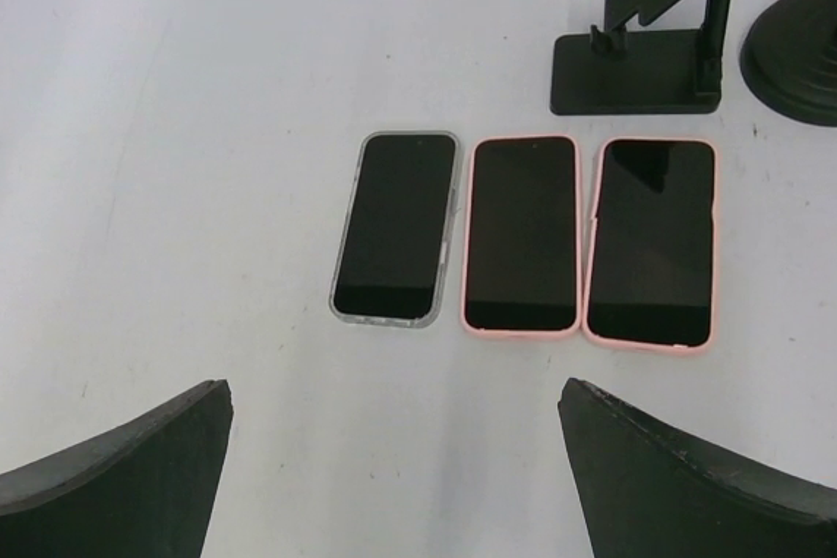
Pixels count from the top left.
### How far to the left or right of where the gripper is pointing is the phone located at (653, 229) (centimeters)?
Right by 16.2 centimetres

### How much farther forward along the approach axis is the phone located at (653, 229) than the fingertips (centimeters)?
~19.4 centimetres

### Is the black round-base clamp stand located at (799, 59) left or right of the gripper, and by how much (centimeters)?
Right by 26.7 centimetres

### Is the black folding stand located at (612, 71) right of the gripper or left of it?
Right

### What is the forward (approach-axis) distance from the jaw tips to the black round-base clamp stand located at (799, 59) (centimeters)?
~29.4 centimetres

